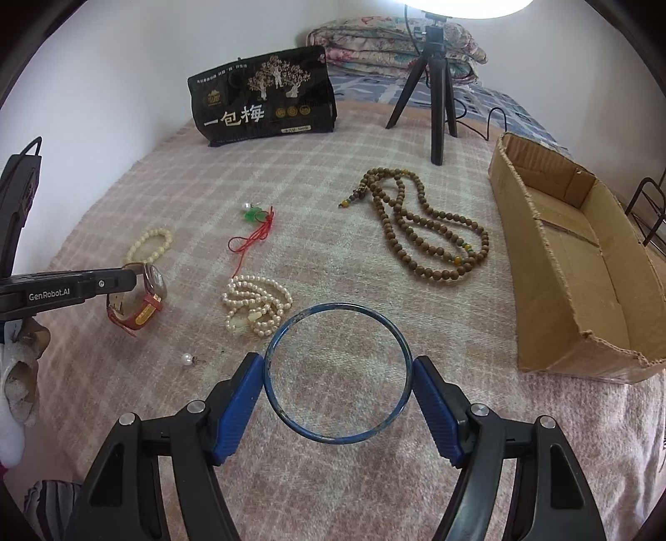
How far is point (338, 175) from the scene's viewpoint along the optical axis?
260mm

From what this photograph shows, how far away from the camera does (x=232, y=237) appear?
216mm

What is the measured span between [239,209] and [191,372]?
0.165 m

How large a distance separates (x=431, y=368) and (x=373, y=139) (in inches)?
13.16

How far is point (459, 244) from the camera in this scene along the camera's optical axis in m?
0.186

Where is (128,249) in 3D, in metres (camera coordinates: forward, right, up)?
(0.226, -0.242, 0.047)

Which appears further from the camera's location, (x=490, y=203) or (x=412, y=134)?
(x=412, y=134)

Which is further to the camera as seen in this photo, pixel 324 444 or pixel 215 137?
pixel 215 137

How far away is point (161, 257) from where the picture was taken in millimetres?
212

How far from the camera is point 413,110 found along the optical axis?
40.9cm

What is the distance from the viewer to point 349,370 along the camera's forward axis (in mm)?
144

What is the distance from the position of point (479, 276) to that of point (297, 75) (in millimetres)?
356

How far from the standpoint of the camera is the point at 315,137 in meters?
0.331

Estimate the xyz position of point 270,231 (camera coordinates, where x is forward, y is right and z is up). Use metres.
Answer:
(0.215, -0.056, 0.051)

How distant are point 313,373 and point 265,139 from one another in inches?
14.36

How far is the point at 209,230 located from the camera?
225 millimetres

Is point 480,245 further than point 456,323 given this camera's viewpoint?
Yes
